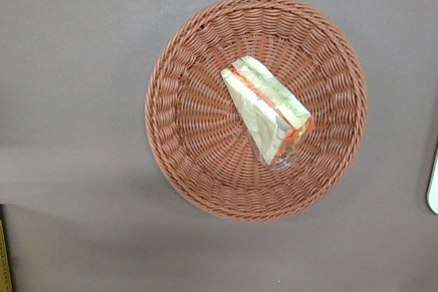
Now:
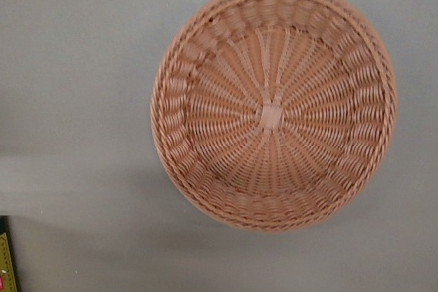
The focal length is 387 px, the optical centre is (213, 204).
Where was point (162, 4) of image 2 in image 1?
[157, 10]
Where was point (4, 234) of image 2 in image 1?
[0, 221]
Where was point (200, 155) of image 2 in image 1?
[189, 151]
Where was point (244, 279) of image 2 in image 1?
[227, 267]
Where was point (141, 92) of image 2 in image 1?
[135, 90]
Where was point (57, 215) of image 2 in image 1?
[51, 204]
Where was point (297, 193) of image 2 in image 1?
[277, 187]
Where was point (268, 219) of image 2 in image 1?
[250, 210]
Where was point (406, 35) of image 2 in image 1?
[377, 47]
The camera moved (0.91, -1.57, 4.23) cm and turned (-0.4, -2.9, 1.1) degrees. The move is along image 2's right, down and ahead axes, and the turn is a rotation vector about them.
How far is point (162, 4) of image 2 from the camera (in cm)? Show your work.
In image 1: (157, 10)
Lens distortion: small
With the camera's turn undone = (157, 10) rotated by (0.4, 2.9, -1.1) degrees = (173, 9)
Disparity in x = 173 − 162 = 11 px
Pixels from centre = 173 − 213 = -40 px
Depth = (focal length × move right − pixels from centre × move ahead) ÷ disparity = (387 × 0.91 − (-40) × 4.23) ÷ 11 = (352.17 − (-169.2)) ÷ 11 = 521.37 ÷ 11 = 47.4 cm
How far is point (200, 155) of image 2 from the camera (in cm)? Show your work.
In image 1: (189, 151)
Lens distortion: small
With the camera's turn undone = (189, 151) rotated by (0.4, 2.9, -1.1) degrees = (208, 149)
Disparity in x = 208 − 200 = 8 px, too small to triangulate
Depth by eye ≈ 52.4 cm
